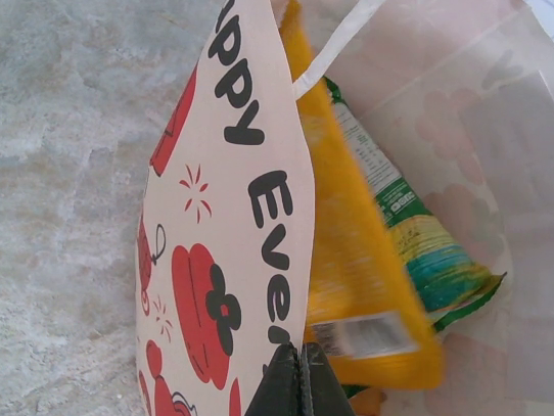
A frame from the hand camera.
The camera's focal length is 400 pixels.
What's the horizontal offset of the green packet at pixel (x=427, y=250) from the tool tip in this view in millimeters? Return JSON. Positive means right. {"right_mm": 69}
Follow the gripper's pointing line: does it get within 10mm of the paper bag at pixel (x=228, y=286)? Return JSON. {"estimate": false}
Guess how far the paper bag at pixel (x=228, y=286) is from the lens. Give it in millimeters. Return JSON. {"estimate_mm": 133}
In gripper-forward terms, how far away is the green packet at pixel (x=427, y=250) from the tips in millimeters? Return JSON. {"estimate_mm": 113}
